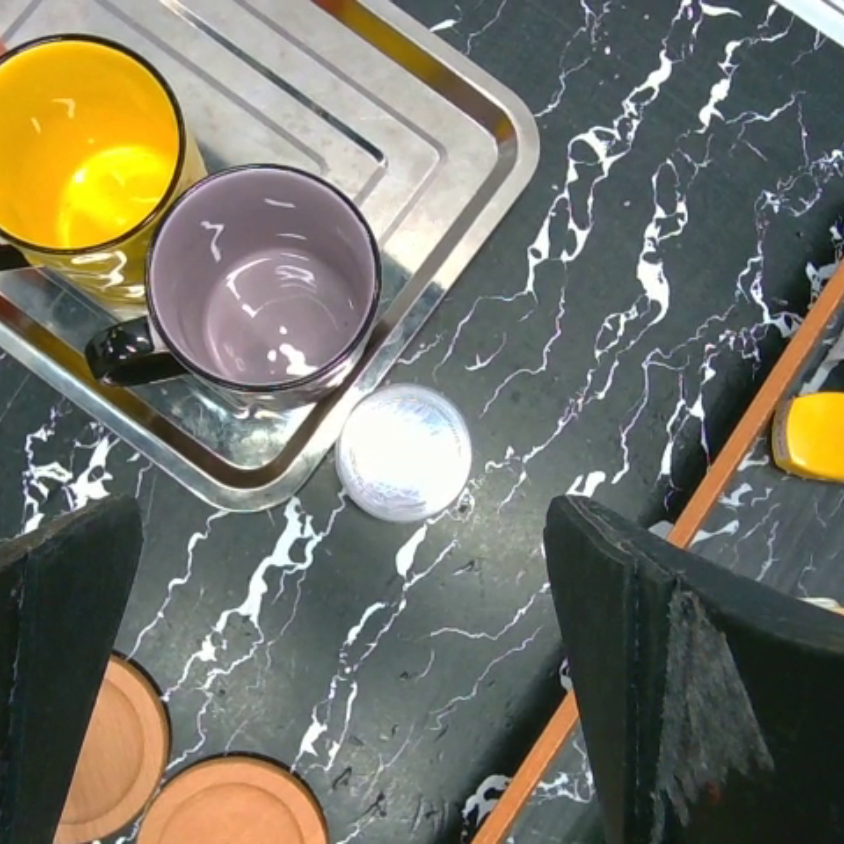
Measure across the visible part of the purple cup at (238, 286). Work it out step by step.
Actual size ≈ 8.8 cm
Edge pixels: (222, 393), (257, 166)
Apparent size = √((257 − 222)² + (393 − 166)²) = 230 px
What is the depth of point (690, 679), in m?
0.086
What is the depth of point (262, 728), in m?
0.333
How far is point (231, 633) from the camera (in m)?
0.336
